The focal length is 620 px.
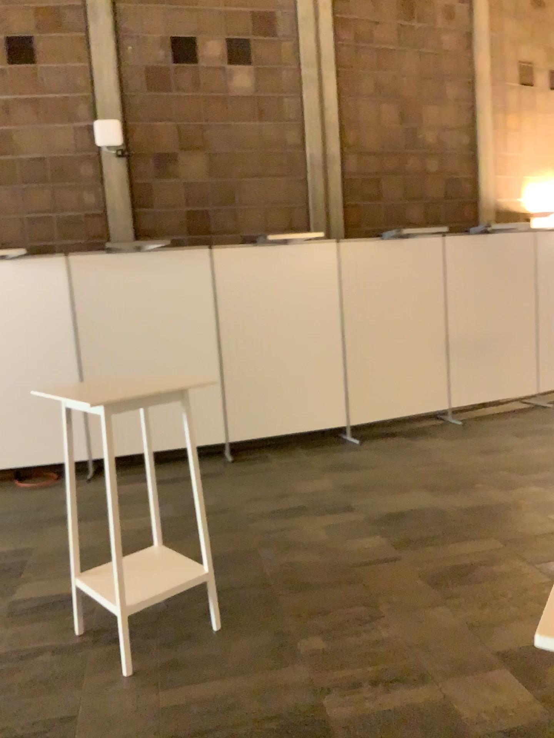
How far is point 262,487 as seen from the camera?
484 centimetres

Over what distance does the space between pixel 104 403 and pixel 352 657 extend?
1.49m

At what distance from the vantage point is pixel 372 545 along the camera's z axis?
365 cm

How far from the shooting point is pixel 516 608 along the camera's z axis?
9.36 feet

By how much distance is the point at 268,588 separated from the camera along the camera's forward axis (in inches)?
126

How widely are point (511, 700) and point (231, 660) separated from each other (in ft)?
3.64

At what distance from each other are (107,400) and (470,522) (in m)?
2.45

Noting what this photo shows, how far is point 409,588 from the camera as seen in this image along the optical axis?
3.12 m

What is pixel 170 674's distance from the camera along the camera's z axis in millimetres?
2555

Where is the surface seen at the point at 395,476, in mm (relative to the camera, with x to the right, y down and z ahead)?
(941, 904, 4883)

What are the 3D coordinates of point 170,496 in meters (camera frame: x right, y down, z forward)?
(-0.80, 1.02, 4.69)

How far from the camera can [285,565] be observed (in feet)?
11.4

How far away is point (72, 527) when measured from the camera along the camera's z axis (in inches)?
112

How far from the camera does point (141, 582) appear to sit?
9.31 feet

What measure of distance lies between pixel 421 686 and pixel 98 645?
1412mm

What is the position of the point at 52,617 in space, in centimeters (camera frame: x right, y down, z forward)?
(-110, 126, 306)
